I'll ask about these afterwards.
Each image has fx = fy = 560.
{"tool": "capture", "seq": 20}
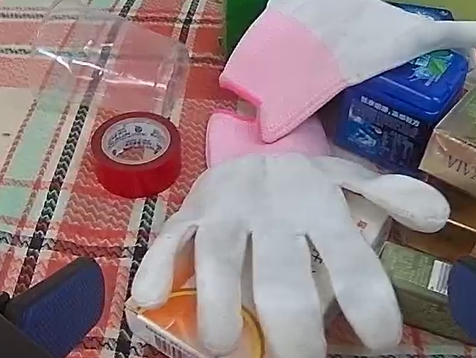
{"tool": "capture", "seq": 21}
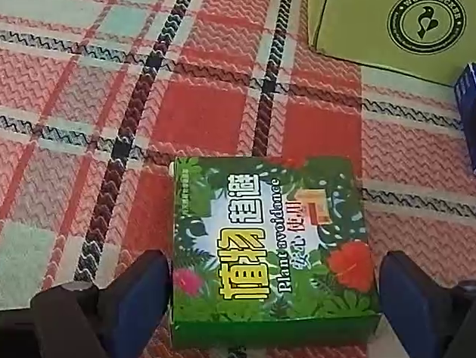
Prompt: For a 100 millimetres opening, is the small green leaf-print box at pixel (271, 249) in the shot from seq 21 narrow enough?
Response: yes

